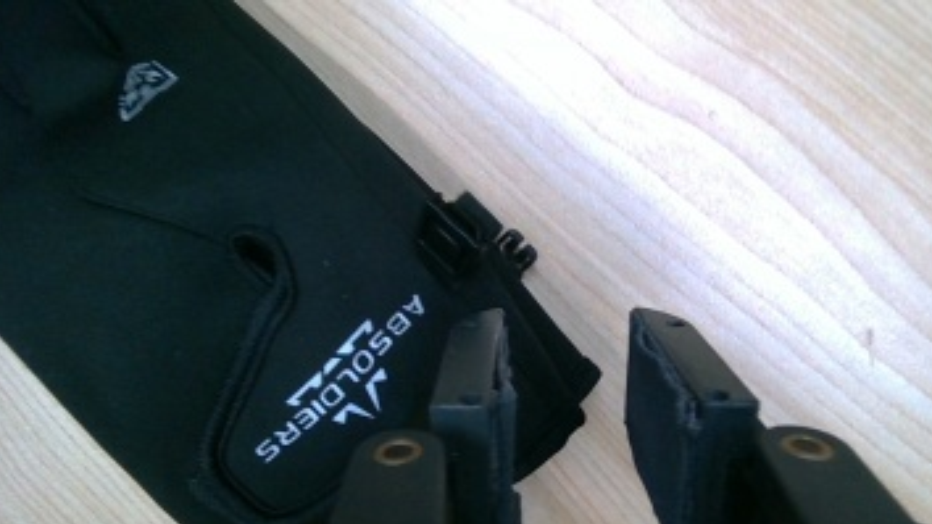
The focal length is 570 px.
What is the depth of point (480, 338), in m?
0.092
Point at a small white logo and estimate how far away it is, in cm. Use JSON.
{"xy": [148, 82], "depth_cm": 13.9}
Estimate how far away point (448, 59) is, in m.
0.164
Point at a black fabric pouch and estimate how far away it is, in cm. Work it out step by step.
Position in the image: (225, 272)
Edge pixels: (92, 433), (350, 116)
Size in the image = sqrt((350 - 92)^2 + (433 - 116)^2) = 409 px
Real size ≈ 9.4 cm
Distance from the camera = focal length * real size / size in the image = 570 * 9.4 / 409 = 13.1 cm
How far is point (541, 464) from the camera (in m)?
0.141
